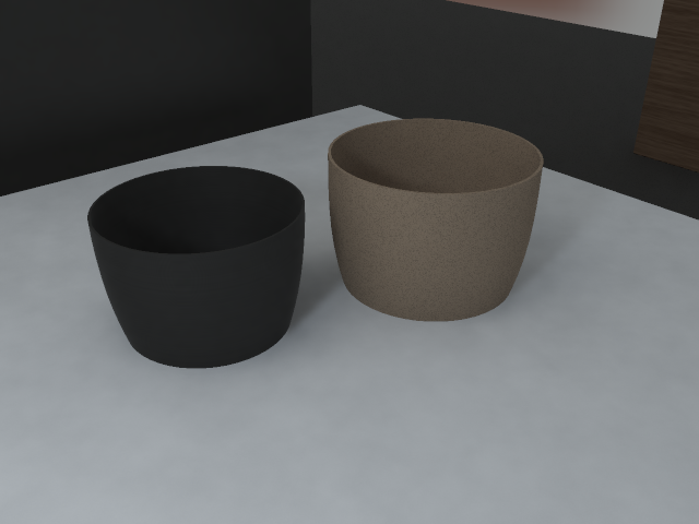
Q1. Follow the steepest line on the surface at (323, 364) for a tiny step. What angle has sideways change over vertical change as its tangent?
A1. 90°

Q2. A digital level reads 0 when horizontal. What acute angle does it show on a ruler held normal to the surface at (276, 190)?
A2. 1°

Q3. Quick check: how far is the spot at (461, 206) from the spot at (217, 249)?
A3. 24 centimeters

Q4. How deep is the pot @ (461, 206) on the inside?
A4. 12 centimeters

